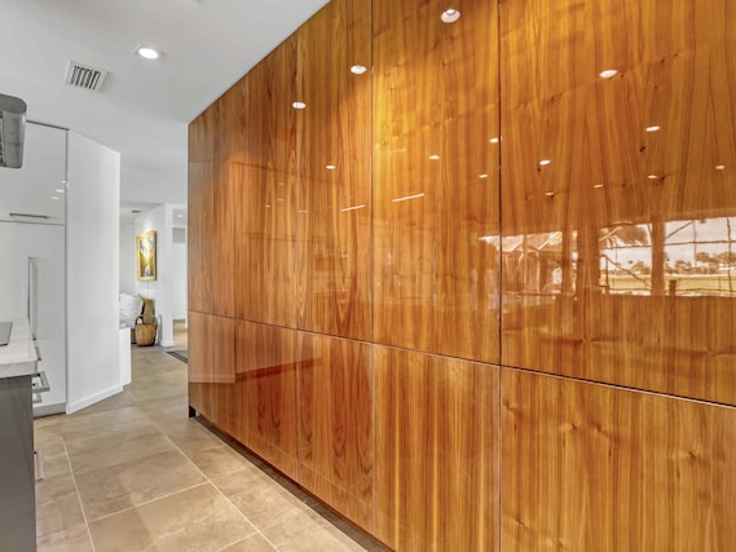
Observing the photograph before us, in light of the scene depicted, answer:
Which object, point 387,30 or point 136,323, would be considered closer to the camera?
point 387,30

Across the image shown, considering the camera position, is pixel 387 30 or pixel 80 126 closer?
pixel 387 30

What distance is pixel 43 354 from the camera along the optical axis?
141 inches

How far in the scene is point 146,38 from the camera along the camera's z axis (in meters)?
2.29

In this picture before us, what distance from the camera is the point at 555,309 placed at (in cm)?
123

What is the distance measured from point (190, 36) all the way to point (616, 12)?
217 centimetres

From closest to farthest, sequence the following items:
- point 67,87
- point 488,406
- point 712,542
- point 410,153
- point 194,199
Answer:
1. point 712,542
2. point 488,406
3. point 410,153
4. point 67,87
5. point 194,199

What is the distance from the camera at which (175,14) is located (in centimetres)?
209

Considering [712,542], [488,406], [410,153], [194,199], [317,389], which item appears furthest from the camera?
[194,199]

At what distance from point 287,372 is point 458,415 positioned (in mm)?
1214

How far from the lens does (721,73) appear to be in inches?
37.6

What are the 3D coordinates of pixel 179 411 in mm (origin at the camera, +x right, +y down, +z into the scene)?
(-1805, 1298, 3804)

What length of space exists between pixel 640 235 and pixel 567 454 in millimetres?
656

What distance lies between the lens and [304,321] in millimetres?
2225

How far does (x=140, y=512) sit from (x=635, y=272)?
8.41 ft

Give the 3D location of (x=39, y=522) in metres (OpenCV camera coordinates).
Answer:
(-1.70, 1.28, 2.05)

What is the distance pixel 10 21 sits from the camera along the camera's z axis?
2108 mm

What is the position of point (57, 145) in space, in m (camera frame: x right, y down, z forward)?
(-2.89, -1.21, 3.68)

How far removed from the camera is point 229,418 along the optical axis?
9.93 feet

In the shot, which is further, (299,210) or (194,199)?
(194,199)

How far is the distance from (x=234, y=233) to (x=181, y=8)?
1374mm

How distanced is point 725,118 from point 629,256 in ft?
1.19

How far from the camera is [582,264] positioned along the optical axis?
1174mm
